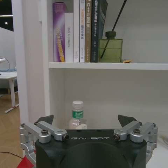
The actual distance between the surface at x=82, y=29 and the green diffuser jar located at x=110, y=48 is close to 13 centimetres.
Between the green diffuser jar located at x=110, y=48 and the surface at x=137, y=48, the lens is nearest to the green diffuser jar located at x=110, y=48.
In this photo, of the surface at x=12, y=41 and the surface at x=93, y=120, the more distant one is the surface at x=12, y=41.
The depth at the surface at x=29, y=60 is 71 centimetres.
Of the surface at x=37, y=72 and the surface at x=82, y=29, the one with the larger depth is the surface at x=37, y=72.
In camera coordinates, the surface at x=27, y=48 has a depth of 70 centimetres.
The real-world distance between the surface at x=12, y=41 and the surface at x=93, y=120 is approximately 520 centimetres.
